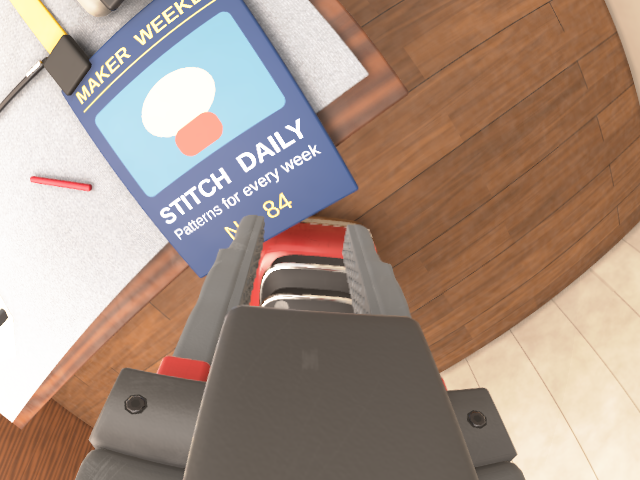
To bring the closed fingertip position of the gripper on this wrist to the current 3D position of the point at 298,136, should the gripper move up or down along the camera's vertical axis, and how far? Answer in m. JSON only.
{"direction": "up", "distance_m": 0.118}

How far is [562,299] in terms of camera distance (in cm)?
147.8

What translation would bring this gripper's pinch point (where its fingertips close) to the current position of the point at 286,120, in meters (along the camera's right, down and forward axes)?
(-0.031, -0.135, 0.196)

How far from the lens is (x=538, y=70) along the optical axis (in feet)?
3.278

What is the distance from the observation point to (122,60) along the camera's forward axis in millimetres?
309

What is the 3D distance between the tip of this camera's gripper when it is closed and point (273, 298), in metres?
0.873

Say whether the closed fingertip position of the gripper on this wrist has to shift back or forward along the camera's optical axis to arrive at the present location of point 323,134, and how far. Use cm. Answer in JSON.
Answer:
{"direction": "forward", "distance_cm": 20.6}

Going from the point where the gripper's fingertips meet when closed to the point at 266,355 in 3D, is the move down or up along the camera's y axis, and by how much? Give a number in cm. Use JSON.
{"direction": "down", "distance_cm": 1.7}

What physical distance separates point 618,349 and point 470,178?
111.5 centimetres

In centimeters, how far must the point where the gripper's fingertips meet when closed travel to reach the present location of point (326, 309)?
87.9

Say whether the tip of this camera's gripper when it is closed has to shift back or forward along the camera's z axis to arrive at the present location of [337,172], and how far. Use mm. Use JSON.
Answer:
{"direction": "forward", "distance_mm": 229}

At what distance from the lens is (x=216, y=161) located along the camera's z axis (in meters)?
0.381

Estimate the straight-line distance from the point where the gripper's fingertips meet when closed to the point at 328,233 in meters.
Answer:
0.947

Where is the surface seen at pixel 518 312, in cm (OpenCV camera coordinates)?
(107.9, 39.4, 155.7)

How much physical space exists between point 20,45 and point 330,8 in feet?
1.494

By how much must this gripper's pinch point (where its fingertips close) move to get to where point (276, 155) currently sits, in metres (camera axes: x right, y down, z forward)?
(-0.044, -0.098, 0.215)

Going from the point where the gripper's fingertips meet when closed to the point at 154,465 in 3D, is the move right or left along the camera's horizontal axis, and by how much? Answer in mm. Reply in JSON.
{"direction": "left", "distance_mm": 19}

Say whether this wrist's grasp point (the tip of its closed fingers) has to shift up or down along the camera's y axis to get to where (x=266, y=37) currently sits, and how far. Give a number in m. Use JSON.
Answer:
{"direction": "up", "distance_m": 0.221}

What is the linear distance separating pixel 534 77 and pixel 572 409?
142.9 cm

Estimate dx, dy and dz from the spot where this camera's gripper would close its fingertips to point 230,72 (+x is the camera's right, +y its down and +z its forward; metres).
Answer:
(-0.093, -0.186, 0.164)
